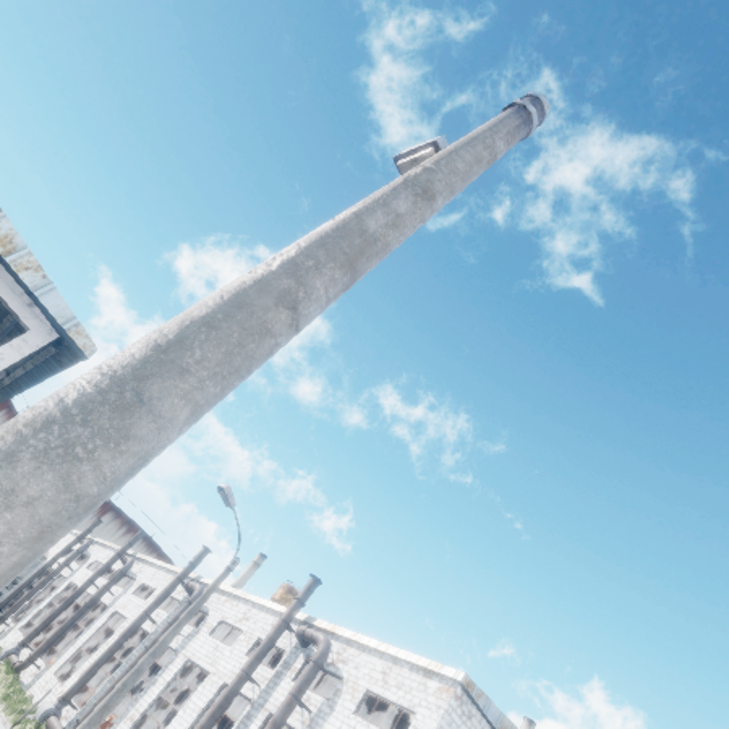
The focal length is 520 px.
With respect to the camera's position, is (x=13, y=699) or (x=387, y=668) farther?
(x=13, y=699)

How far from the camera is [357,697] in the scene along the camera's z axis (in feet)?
70.3

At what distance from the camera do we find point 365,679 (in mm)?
21956

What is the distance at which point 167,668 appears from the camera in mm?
30391

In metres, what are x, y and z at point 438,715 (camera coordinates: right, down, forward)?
(2.77, 12.97, 18.78)

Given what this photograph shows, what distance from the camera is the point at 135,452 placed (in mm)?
1744

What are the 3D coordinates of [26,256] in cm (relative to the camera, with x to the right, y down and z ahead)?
(-683, -219, 1105)

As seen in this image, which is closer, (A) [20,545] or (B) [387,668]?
(A) [20,545]

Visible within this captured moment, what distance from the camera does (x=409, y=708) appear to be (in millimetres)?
19649

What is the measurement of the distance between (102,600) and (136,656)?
1473cm

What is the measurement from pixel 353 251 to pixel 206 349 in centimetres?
90

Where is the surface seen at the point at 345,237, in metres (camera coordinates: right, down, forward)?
(-0.08, -0.60, 2.49)

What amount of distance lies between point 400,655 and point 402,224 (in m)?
23.0

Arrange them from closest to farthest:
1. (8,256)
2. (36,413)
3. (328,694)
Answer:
(36,413) → (8,256) → (328,694)

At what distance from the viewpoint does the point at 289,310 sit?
2.20 m

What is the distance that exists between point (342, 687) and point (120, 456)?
81.0 ft

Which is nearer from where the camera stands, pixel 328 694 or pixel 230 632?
pixel 328 694

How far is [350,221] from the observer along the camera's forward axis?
257cm

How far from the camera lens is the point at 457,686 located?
1940 cm

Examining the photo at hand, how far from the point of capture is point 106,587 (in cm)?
4207

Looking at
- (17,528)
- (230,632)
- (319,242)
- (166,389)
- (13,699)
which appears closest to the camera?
(17,528)

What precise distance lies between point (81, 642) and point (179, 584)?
963cm

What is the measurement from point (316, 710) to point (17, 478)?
2510 centimetres
